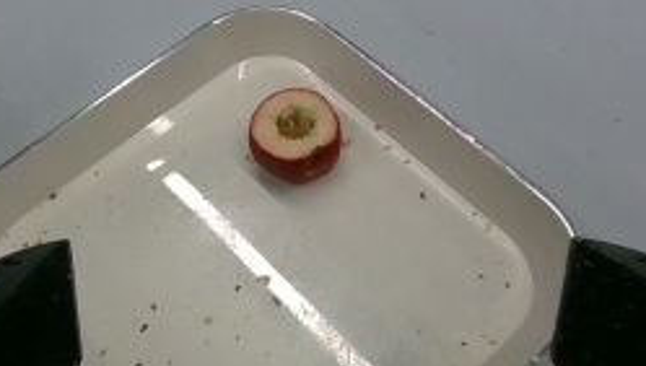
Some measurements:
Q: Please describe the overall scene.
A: A pale, shallow tray with rounded corners rests on a plain greyish surface. A single red fruit-like item with a cut top sits inside it, and small brown specks are scattered across its base. Two dark gripper fingers are visible at the lower left and right edges.
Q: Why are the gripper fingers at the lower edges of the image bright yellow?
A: They are not yellow; they are black.
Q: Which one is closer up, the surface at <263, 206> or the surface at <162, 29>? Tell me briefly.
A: The surface at <263, 206>, I think.
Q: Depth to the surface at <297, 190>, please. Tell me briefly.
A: It's 18.5 cm away.
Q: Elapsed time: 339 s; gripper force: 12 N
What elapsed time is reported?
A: 339 s
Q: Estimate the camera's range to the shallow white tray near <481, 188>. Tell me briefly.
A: 17.8 cm or so.
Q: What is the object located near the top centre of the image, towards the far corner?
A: It is a round, red-skinned item resembling a fruit, with its top cut off and a hollow in the middle.
